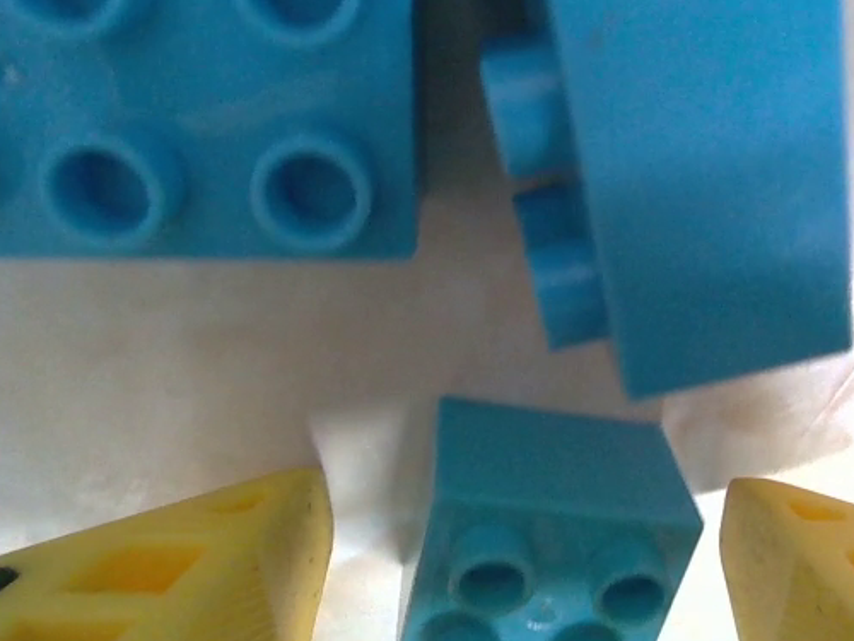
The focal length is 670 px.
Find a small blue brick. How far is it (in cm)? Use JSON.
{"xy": [545, 564], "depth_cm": 7.6}
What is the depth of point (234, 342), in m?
0.08
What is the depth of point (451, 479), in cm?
7.5
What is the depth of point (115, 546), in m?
0.07
